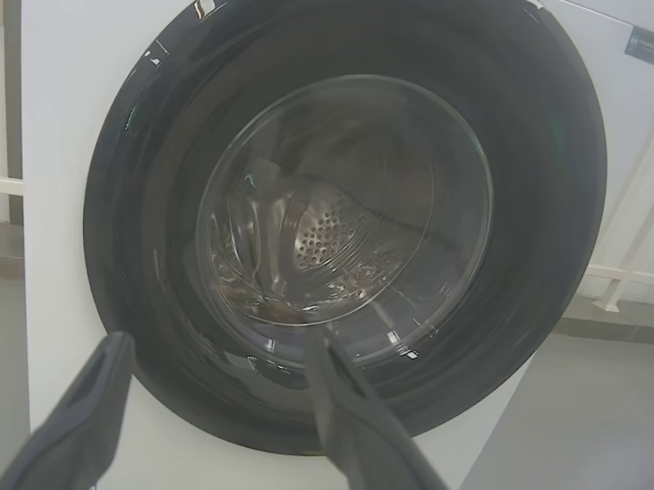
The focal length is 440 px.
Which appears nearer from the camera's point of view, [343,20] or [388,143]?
[343,20]

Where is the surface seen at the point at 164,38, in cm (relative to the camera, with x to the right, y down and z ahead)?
(-11.8, -15.2, 32.1)

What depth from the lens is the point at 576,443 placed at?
1.09 m

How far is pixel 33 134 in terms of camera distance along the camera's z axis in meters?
0.33

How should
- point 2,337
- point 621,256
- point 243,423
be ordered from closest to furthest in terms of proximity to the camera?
point 243,423, point 2,337, point 621,256

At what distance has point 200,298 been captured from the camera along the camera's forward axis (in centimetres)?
42.5

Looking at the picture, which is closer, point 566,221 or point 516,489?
point 566,221

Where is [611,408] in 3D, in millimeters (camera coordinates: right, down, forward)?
(755, 443, 1300)

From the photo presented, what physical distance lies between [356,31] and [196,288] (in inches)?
10.17

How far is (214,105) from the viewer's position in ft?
1.18

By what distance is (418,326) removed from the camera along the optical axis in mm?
529

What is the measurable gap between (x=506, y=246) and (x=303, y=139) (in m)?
0.23

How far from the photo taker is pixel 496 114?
0.43 meters

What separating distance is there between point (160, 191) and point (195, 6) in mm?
140

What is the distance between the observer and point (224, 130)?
378 mm

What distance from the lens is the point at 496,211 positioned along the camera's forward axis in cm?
47.8

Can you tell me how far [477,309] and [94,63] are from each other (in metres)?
0.44

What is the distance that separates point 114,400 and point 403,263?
1.522ft

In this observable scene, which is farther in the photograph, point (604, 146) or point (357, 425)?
point (604, 146)

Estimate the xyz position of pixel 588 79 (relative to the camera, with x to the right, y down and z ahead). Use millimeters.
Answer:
(211, -135, 425)

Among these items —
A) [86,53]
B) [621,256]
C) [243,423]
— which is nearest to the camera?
[86,53]

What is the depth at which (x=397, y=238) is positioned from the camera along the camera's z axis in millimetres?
515

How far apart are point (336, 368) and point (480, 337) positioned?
0.46 metres
